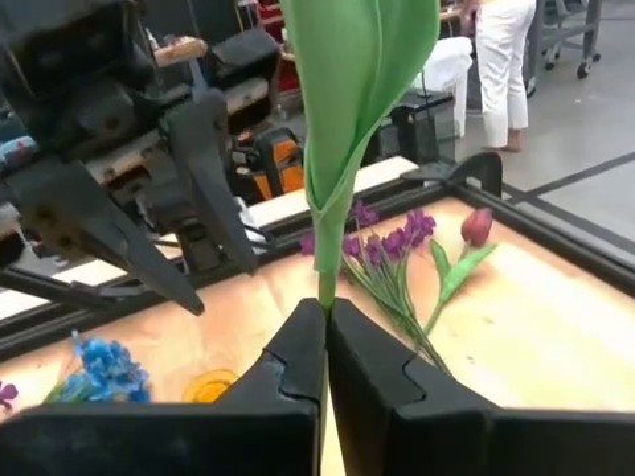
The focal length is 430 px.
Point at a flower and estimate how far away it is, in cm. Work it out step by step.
Position in the image: (475, 230)
Edge pixels: (471, 245), (481, 209)
Size in pixels = √((481 − 471)² + (245 − 209)²) = 37 px
Physical size ≈ 4.6 cm
Depth = focal length × physical size / size in pixels = 430 × 4.6 / 37 = 53.5 cm
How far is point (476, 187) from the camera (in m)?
0.63
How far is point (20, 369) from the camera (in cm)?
50.4
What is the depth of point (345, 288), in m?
0.50
